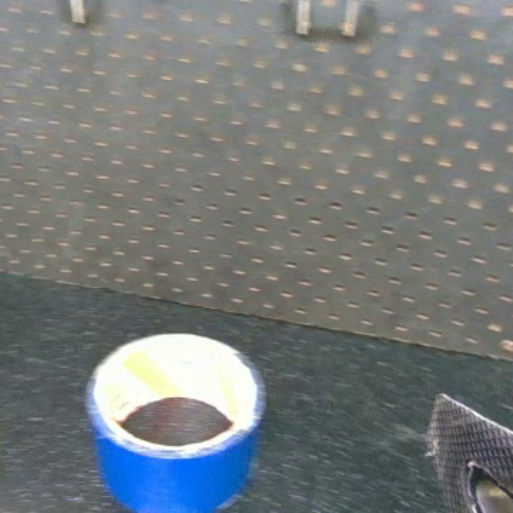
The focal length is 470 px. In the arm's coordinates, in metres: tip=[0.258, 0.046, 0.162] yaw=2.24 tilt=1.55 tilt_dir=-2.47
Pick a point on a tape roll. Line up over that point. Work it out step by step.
Tape roll: pixel (184, 478)
Where the gripper would land: below the image
Error right in the image ≈ -0.010 m
Error up in the image ≈ 0.071 m
Image right, in the arm's axes = (cos(yaw), sin(yaw)) = (cos(2.24), sin(2.24)) = (-0.620, 0.784)
Image up, in the arm's axes = (-sin(yaw), cos(yaw)) = (-0.784, -0.620)
Move = error right × image right + error up × image up = -0.010 × (-0.620, 0.784) + 0.071 × (-0.784, -0.620) = (-0.049, -0.052) m
Goal = tip + move = (0.258, 0.046) + (-0.049, -0.052) = (0.209, -0.006) m
Distance to move = √((-0.049)² + (-0.052)²) = 0.071 m
Lined up to begin with (within 0.02 m)? 0.071 ≥ 0.02, so no
